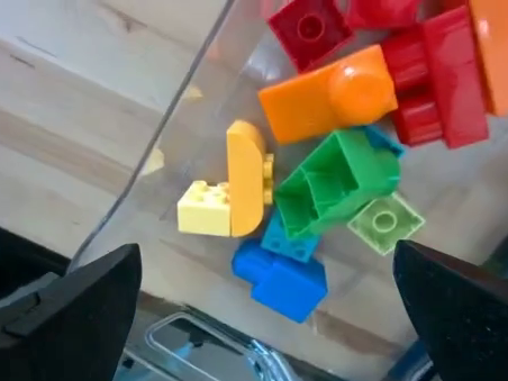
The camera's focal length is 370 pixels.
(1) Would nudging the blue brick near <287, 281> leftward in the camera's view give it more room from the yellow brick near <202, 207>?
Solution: No
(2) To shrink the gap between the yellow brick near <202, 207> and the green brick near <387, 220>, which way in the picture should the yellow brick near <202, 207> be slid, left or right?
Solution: Right
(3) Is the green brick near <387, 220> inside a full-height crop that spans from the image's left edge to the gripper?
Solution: No
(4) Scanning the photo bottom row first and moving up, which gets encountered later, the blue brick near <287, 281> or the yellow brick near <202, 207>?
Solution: The yellow brick
